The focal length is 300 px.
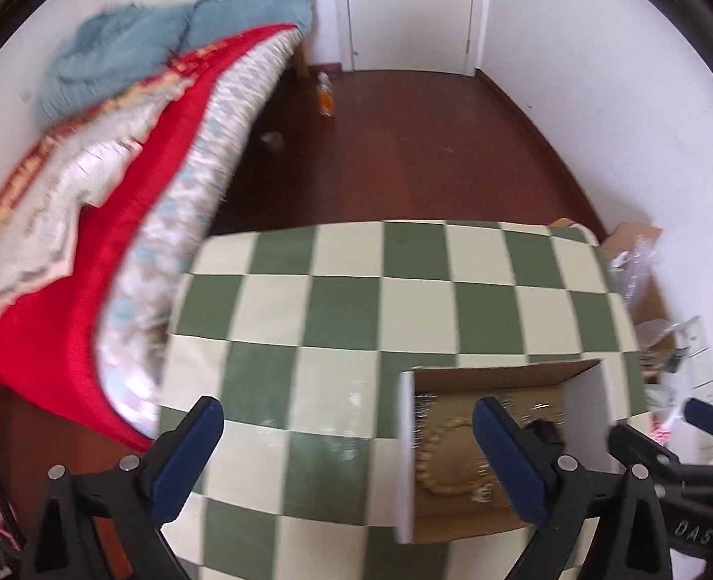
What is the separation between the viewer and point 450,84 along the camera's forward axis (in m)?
1.529

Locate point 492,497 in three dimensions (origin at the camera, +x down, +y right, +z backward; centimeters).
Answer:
(17.6, 12.1, -19.7)

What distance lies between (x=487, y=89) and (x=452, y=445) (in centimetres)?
211.9

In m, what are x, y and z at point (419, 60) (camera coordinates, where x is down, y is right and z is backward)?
(-1.550, 0.434, -1.581)

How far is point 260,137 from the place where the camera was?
1234 mm

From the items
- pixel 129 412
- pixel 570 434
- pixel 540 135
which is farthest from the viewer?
pixel 540 135

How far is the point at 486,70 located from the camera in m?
1.485

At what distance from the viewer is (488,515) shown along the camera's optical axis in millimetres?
174

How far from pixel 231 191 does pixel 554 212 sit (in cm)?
123.8

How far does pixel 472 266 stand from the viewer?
12.34 inches

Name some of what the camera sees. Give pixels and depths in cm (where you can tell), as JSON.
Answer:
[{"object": "bottle", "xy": [326, 94], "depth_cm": 120.2}, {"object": "bead bracelet", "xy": [431, 464]}, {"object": "red blanket", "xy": [97, 270], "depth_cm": 27.5}]

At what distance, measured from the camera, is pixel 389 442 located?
0.229 metres

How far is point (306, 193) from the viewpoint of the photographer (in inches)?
39.67

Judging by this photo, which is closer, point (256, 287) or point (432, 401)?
point (432, 401)

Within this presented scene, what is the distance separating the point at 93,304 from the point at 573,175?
1.486 meters

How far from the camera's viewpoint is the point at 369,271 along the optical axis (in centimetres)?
31.4

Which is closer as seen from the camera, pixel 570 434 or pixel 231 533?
pixel 231 533

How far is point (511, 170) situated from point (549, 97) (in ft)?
1.567
